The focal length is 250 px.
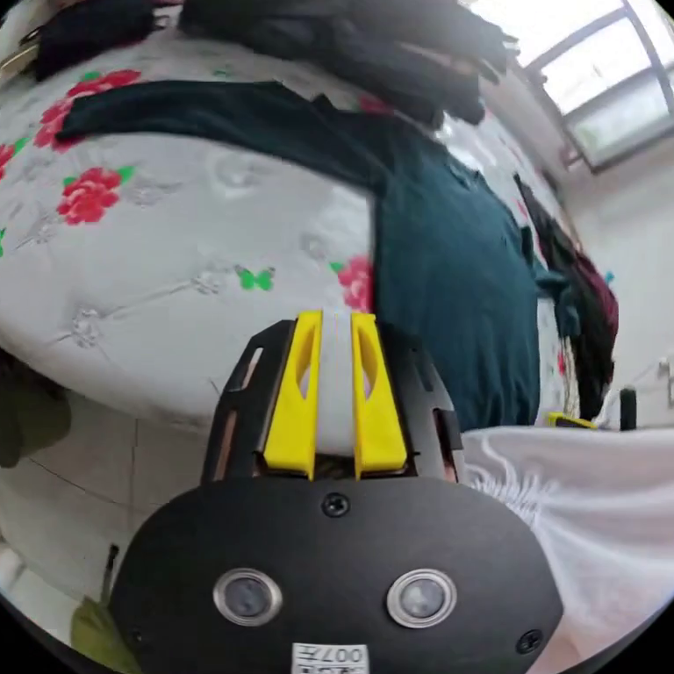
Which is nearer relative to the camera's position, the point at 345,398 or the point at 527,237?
the point at 345,398

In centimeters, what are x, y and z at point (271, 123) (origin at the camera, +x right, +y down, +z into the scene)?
(-8.6, -27.1, 23.6)

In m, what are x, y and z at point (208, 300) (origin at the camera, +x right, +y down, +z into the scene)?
(-0.105, -0.028, 0.184)

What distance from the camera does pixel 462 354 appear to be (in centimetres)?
30.5

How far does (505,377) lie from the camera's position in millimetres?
343

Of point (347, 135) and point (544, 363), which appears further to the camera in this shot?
point (544, 363)

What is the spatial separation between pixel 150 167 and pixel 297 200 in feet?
0.541

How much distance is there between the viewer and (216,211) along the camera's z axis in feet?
0.649

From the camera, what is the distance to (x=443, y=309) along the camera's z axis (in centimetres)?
30.5

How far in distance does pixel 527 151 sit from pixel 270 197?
80.07 inches

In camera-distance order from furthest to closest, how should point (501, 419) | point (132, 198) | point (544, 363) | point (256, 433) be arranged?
point (544, 363) → point (501, 419) → point (132, 198) → point (256, 433)

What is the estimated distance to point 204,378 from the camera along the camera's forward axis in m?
0.175

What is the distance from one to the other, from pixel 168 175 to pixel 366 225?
229 mm

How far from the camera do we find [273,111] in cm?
23.9

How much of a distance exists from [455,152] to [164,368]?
2.259 feet

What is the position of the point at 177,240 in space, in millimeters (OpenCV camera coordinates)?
(-139, -80, 178)

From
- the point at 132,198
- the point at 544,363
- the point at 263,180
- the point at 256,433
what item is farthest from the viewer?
the point at 544,363

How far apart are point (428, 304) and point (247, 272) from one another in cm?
21.3

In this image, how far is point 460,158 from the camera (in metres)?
0.453

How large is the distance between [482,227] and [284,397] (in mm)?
476

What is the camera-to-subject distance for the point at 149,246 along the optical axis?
0.544ft

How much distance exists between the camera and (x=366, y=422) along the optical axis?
0.073 meters

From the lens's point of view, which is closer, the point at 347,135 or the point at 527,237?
the point at 347,135
